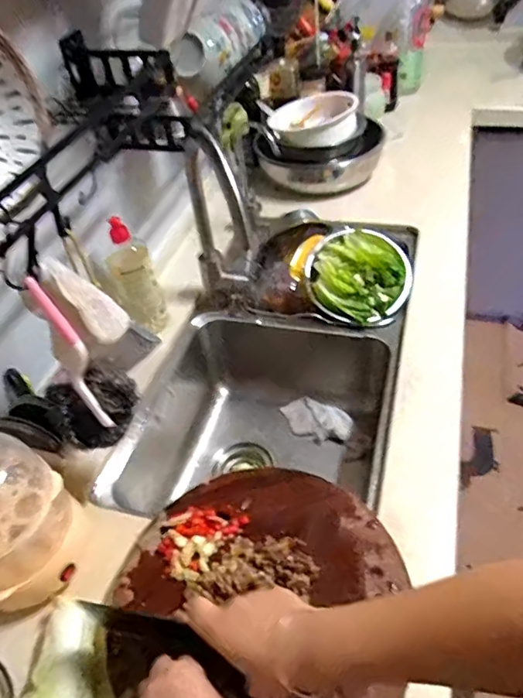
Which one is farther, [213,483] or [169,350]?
[169,350]

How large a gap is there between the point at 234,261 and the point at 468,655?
74.1cm

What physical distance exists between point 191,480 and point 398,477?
1.348 feet

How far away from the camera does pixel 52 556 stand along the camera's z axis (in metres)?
0.608

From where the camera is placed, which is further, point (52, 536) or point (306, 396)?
point (306, 396)

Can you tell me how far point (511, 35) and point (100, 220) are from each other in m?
1.569

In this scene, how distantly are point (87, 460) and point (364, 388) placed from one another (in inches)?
19.38

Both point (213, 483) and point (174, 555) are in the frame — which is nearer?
point (174, 555)

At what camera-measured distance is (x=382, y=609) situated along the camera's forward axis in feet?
1.220

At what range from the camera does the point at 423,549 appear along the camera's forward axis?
2.100ft

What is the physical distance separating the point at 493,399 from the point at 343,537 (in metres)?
1.285

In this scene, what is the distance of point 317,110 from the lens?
1.256 meters

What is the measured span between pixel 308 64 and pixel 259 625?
130.4 centimetres

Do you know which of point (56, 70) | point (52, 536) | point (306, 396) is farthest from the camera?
point (306, 396)

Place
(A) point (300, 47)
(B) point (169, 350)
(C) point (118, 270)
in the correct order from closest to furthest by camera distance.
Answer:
(C) point (118, 270) → (B) point (169, 350) → (A) point (300, 47)

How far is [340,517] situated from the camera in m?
0.604

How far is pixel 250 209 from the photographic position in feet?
3.689

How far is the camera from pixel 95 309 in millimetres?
577

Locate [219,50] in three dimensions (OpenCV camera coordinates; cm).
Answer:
(-7.4, -52.1, 91.3)

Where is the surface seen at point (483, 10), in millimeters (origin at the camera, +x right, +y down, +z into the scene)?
(733, -1116, 1723)

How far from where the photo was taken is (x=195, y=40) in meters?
0.898

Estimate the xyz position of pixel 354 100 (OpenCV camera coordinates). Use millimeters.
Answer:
(214, -569, 1198)

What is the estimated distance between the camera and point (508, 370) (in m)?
1.795
